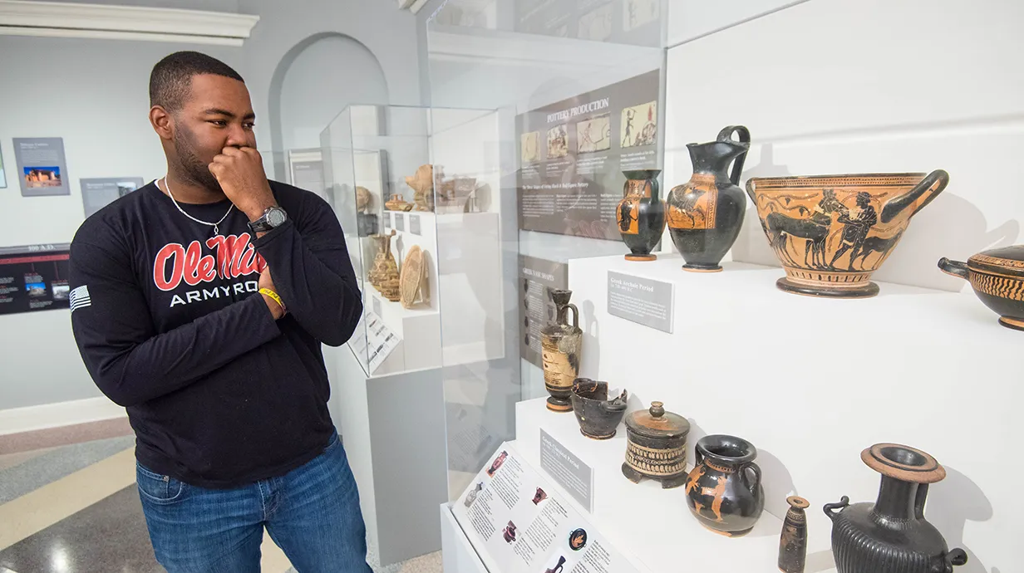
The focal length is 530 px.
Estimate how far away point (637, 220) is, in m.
1.280
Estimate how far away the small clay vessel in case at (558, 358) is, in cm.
142.2
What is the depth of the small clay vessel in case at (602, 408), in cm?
123.5
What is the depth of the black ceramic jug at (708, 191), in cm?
108.7
